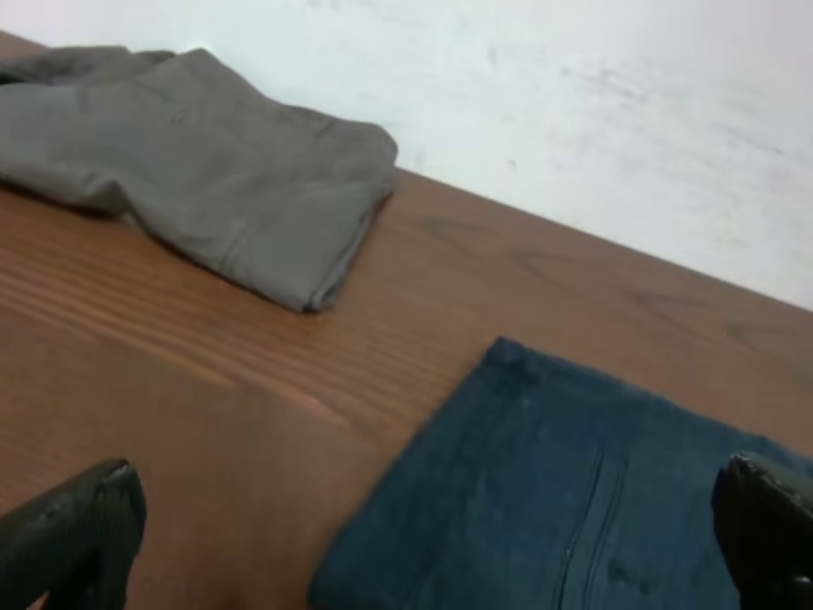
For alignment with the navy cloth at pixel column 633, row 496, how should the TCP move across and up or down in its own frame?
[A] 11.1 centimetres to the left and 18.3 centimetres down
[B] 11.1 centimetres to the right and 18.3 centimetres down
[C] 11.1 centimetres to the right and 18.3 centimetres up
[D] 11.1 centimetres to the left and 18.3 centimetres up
B

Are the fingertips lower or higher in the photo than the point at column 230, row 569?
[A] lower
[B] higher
B

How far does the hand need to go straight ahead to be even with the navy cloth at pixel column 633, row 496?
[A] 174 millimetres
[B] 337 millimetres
A

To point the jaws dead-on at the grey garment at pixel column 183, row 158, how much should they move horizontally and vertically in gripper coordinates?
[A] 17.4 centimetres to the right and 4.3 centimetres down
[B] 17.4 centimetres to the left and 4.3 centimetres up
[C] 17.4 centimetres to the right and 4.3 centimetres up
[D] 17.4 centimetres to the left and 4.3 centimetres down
D

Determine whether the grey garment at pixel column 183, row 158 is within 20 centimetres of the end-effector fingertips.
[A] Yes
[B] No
B

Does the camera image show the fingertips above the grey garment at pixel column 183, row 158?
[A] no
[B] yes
A

